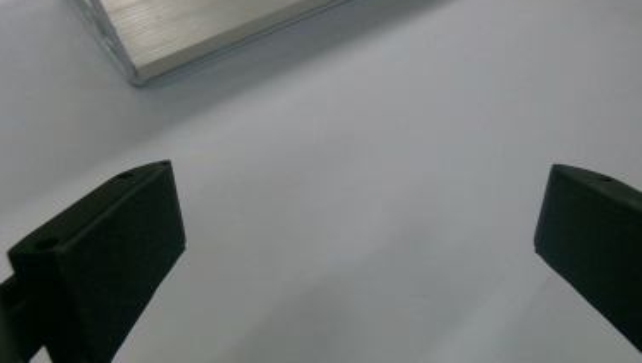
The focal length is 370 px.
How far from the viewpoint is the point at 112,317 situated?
6.9 centimetres

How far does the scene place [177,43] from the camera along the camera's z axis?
0.736 ft

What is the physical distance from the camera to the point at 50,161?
0.191 metres

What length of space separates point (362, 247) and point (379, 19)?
7.04 inches

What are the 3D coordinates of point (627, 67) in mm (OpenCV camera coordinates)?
(201, -75, 236)

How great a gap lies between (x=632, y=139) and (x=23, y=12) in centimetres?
40.0

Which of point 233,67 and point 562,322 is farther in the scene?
point 233,67

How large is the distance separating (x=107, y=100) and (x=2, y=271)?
0.103 metres

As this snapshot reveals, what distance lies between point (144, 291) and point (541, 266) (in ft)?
0.505

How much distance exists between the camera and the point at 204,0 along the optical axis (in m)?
0.252

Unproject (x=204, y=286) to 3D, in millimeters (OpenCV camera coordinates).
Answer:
(-47, 43, 153)

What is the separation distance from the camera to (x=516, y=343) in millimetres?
138

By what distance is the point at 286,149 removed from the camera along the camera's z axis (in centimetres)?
19.5

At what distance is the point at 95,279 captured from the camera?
6.5 cm

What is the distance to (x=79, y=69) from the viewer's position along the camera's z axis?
0.763 feet

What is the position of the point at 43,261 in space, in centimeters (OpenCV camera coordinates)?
(-4.3, 1.2, 5.9)

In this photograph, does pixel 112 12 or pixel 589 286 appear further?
pixel 112 12

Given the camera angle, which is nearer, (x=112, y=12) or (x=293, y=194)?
(x=293, y=194)

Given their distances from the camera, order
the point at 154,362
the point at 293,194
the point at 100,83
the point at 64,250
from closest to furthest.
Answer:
the point at 64,250 → the point at 154,362 → the point at 293,194 → the point at 100,83

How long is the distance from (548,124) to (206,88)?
199mm

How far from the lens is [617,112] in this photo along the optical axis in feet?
0.694

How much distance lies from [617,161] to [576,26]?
127mm

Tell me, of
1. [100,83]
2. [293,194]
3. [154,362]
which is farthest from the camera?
[100,83]
